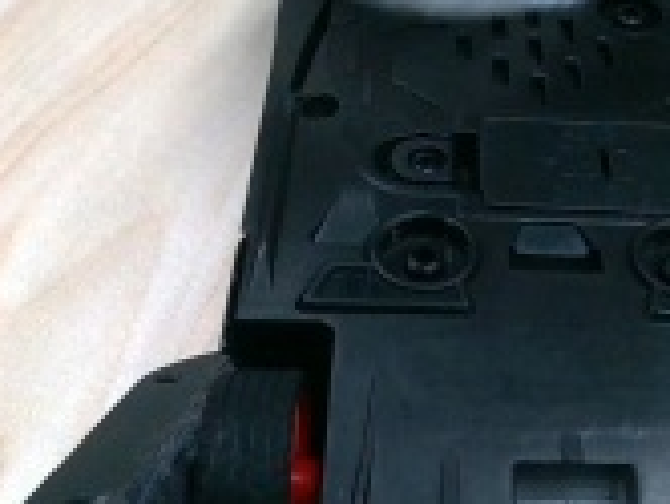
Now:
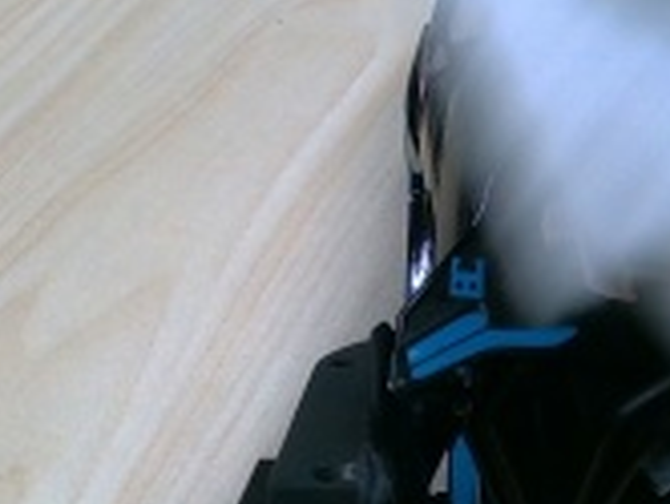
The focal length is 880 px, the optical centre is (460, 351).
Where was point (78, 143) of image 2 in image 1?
[51, 60]
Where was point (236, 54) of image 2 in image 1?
out of view
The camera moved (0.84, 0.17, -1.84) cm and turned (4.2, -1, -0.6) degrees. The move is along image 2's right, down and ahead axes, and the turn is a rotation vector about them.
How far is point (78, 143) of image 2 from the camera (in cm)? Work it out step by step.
Match in image 1: (51, 60)
Lens distortion: small
Corrected for the turn = (51, 60) rotated by (-4.2, 1, 0.6) degrees = (81, 128)
Parallax in y = 128 - 143 = -15 px
Pixels from centre = 128 - 351 = -223 px
Depth = (focal length * move down - pixels from centre * move ahead) / parallax = (880 * 0.17 - (-223) * (-1.84)) / (-15) = (149.6 - 410.32) / (-15) = -260.72 / (-15) = 17.4 cm
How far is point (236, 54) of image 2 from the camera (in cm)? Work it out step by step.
Match in image 1: out of view, so can't triangulate
Depth: about 19.4 cm
